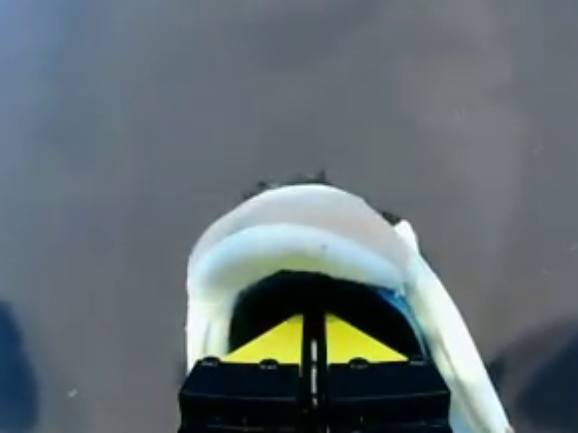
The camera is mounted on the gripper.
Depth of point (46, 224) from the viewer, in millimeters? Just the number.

236

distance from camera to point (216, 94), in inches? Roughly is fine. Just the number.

9

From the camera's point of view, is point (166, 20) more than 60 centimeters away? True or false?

false

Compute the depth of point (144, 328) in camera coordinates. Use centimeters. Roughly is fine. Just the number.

21

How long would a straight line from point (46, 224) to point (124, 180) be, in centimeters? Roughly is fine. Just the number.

6

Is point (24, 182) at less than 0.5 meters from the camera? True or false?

true

